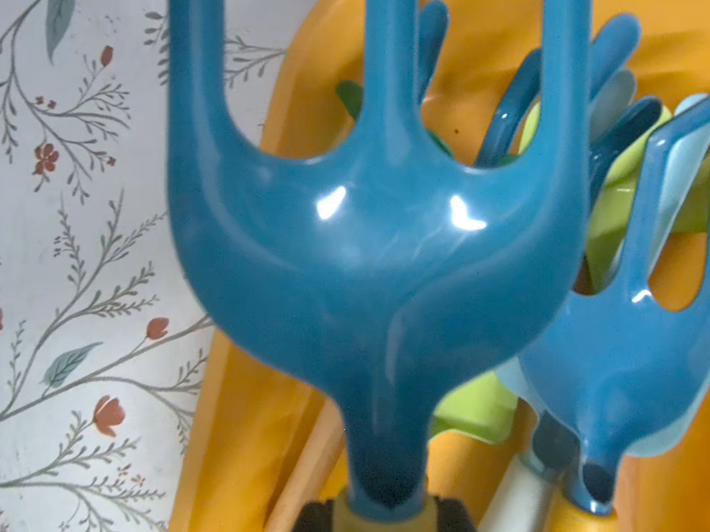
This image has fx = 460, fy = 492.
Is it the surface at (62, 150) or the surface at (451, 450) that's closer to the camera? Answer: the surface at (451, 450)
How far off is the surface at (104, 315) from whoever took this picture? Answer: 209 mm
Between the surface at (649, 526) and the surface at (104, 315), what's the distance? Answer: 231 mm
How far is the surface at (649, 526) from me, looking through this camera? Answer: 162 mm
please estimate depth for the surface at (410, 511) Answer: 82 mm
Between the surface at (70, 431) and the surface at (624, 358), which is at greater depth? Answer: the surface at (70, 431)
